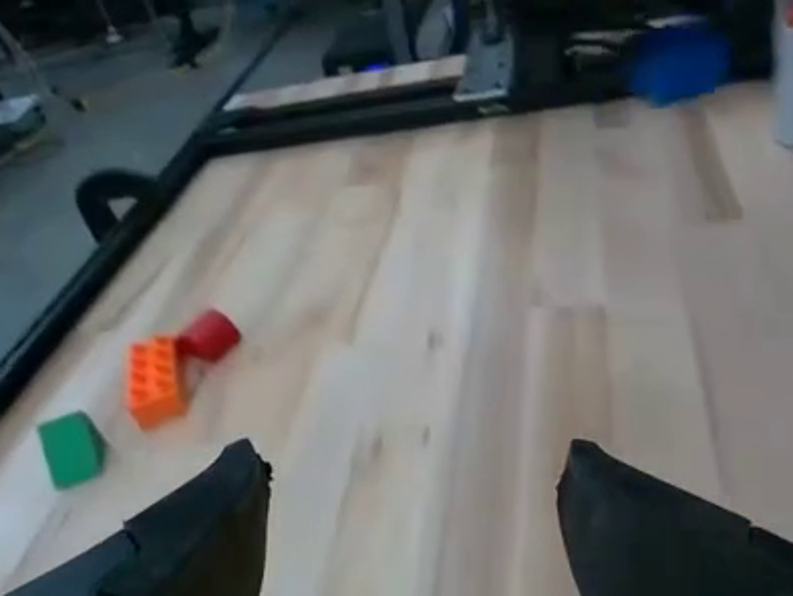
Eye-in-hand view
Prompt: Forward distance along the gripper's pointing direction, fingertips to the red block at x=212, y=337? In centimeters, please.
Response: 32.7 cm

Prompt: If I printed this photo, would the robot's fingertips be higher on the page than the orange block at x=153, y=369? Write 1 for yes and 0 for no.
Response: 0

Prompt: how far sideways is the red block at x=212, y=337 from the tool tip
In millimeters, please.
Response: 105 mm to the left

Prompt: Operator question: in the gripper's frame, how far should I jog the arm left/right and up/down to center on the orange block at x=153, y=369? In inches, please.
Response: 5.4 in to the left; 3.6 in down

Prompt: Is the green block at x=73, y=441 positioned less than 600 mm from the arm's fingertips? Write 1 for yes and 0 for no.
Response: 1

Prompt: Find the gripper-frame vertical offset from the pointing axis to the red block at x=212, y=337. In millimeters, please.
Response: 79 mm down

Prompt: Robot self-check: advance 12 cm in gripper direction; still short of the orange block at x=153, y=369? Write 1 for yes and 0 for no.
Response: 1

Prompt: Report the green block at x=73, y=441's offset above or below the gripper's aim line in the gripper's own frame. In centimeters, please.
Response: 12.2 cm down

